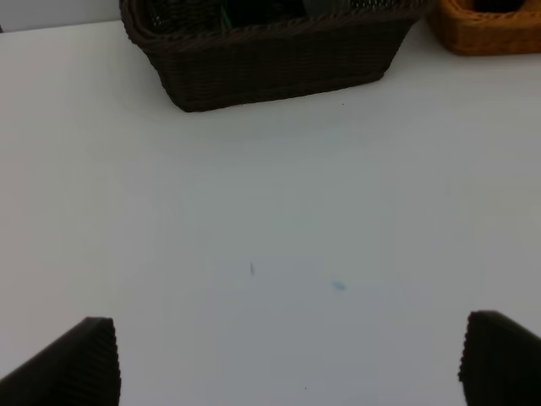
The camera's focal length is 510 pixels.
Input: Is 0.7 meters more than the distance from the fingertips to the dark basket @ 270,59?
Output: yes
